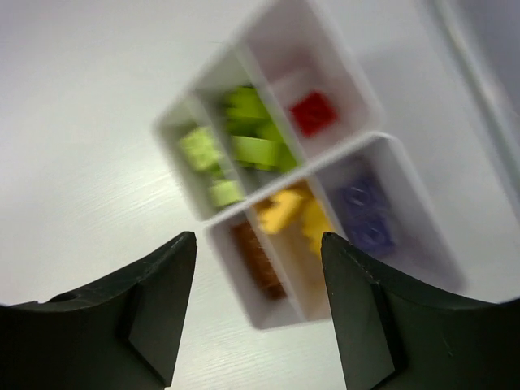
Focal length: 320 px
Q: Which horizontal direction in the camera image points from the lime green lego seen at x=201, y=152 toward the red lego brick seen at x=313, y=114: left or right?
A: right
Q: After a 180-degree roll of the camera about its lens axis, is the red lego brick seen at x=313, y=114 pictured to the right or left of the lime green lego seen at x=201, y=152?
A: left
